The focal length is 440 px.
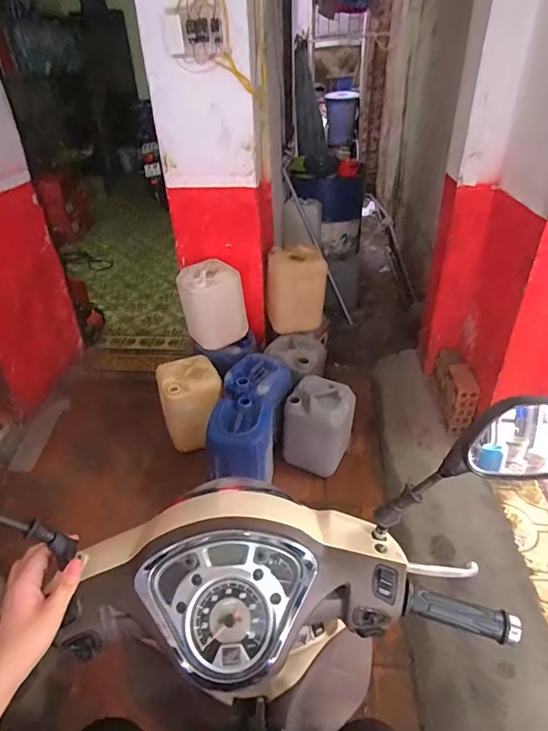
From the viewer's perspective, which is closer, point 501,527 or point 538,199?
point 538,199

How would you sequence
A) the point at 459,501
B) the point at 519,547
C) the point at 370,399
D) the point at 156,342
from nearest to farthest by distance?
the point at 519,547, the point at 459,501, the point at 370,399, the point at 156,342

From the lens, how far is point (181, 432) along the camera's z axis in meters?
1.961

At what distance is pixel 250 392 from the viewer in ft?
5.964

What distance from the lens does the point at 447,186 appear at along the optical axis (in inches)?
74.43

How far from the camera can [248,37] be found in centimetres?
155.3

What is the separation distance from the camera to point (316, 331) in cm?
222.3

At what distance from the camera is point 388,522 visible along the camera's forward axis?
0.521 meters

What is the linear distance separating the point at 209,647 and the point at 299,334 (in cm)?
171.9

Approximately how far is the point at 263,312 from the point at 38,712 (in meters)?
1.689

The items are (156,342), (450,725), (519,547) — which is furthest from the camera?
(156,342)

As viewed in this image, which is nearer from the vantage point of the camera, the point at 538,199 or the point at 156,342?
the point at 538,199

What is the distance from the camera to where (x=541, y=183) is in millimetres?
1380

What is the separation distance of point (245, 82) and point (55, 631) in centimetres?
177.1

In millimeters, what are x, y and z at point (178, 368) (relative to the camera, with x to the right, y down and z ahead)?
(-410, 12, 1889)

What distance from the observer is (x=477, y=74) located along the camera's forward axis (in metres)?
1.560

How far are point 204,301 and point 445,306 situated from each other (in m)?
1.153

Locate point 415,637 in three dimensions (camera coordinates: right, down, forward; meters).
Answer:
(0.420, 0.806, 1.306)

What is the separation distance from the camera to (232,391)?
5.983 feet

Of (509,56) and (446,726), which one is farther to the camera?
(509,56)

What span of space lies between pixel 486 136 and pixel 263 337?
4.175 feet

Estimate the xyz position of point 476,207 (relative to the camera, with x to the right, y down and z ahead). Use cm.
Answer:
(84.8, -66.1, 184.5)

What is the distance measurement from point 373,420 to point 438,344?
50.3 cm
